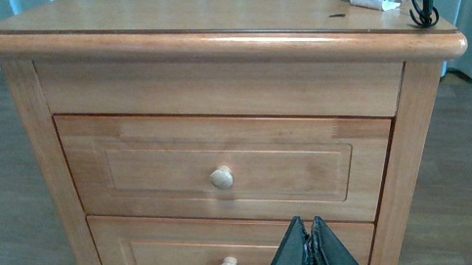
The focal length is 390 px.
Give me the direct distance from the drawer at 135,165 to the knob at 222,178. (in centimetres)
I'd say 10.6 centimetres.
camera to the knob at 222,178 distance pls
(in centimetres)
Around 43.8 centimetres.
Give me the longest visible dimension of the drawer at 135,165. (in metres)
close to 0.366 metres
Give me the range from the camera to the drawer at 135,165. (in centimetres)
45.5 centimetres from the camera.
